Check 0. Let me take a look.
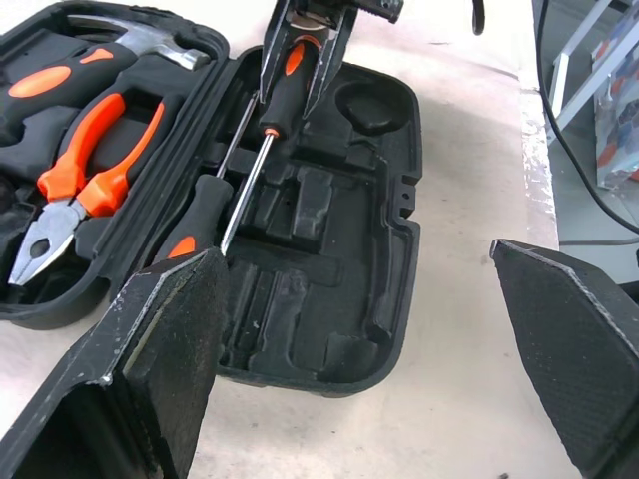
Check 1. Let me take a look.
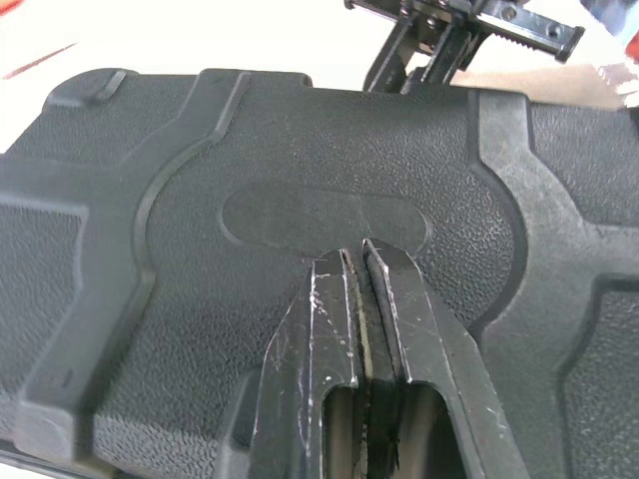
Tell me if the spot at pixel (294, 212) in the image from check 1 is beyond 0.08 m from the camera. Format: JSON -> {"result": true}
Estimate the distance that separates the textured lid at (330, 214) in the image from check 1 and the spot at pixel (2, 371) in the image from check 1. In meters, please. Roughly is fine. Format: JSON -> {"result_m": 0.10}
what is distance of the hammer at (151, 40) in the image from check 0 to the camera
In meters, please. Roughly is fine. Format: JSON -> {"result_m": 0.27}
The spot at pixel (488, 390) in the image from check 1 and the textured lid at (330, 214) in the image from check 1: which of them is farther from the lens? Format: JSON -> {"result": "textured lid at (330, 214) in the image from check 1"}
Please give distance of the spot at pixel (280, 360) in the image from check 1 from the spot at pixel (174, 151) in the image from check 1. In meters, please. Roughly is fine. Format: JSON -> {"result_m": 0.10}
